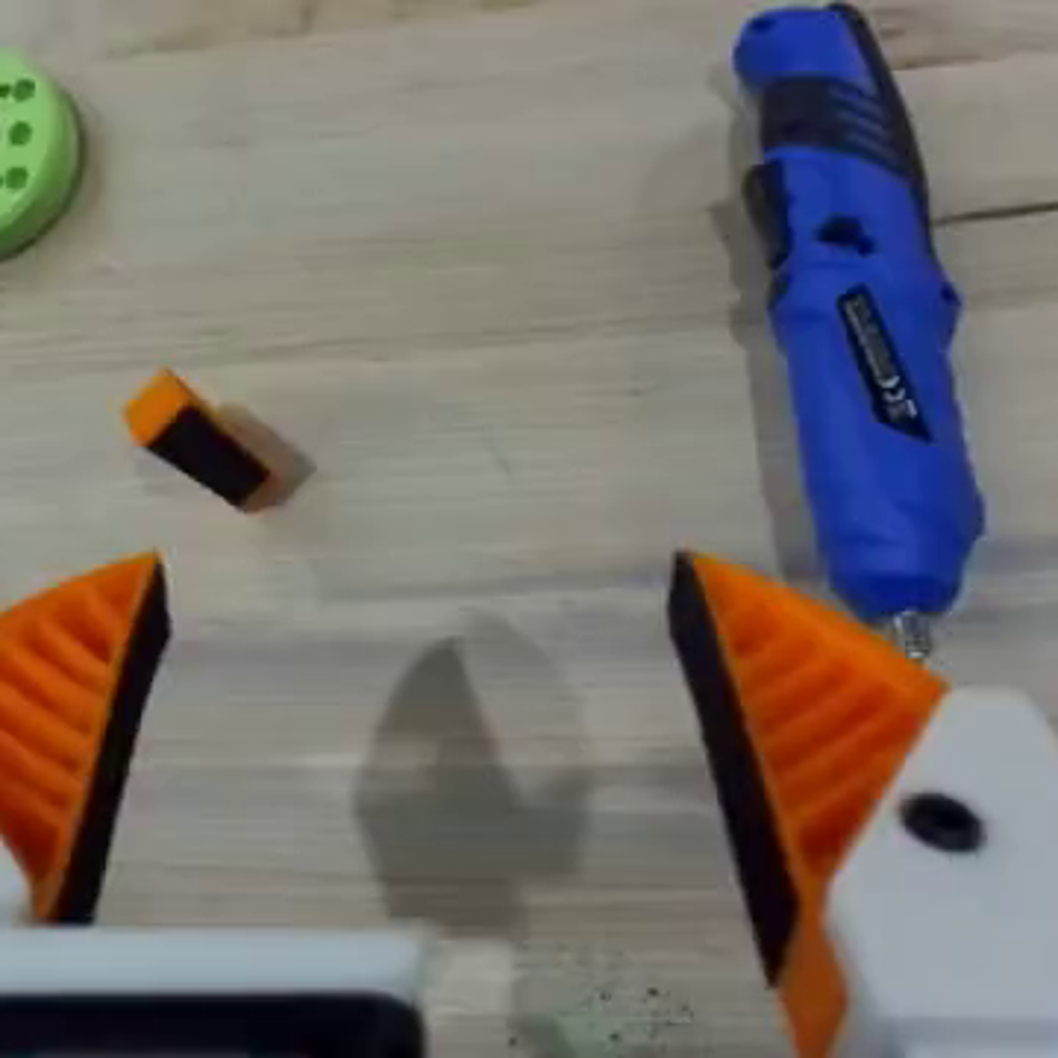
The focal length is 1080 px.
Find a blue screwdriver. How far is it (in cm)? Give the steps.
Location: (865, 295)
Endpoints: (777, 343), (956, 308)
Span in pixels = √((956 - 777)² + (343 - 308)²) = 182 px
Actual span ≈ 5.3 cm
Depth = focal length × actual span / span in pixels = 1080 × 5.3 / 182 = 31.5 cm
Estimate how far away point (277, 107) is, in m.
0.42
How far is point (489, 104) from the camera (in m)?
0.40
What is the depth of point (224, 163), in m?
0.42
